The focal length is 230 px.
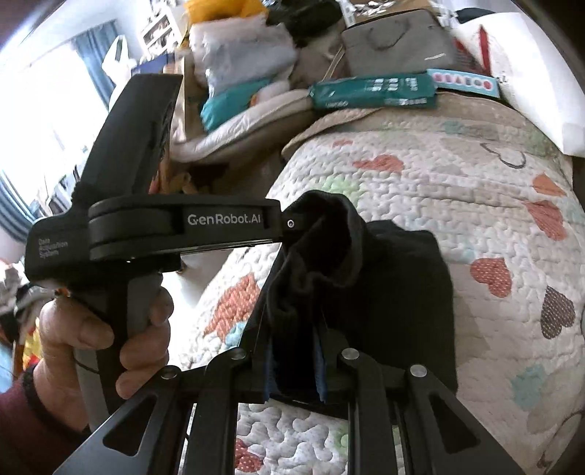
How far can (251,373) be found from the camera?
0.071 meters

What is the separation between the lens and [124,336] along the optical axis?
3.48 inches

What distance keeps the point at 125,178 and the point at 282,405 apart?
210mm

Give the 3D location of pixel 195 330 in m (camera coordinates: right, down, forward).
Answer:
(-0.129, 0.108, 0.278)

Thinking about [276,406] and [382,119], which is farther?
[382,119]

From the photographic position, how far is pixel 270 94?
1.941 ft

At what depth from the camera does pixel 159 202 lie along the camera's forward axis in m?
0.065

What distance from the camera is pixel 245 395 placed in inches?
2.51

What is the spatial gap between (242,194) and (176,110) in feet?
1.859

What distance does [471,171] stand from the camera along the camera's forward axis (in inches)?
10.88

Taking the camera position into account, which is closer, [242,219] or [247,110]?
[242,219]

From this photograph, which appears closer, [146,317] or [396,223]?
[146,317]

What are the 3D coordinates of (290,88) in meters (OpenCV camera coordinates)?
(0.008, -0.598, 0.666)

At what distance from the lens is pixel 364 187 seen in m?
0.331

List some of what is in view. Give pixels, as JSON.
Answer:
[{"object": "pants", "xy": [402, 292]}]

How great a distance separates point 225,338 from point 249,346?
18.2cm

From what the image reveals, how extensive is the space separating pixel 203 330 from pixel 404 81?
676 millimetres

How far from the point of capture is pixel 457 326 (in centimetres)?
17.1
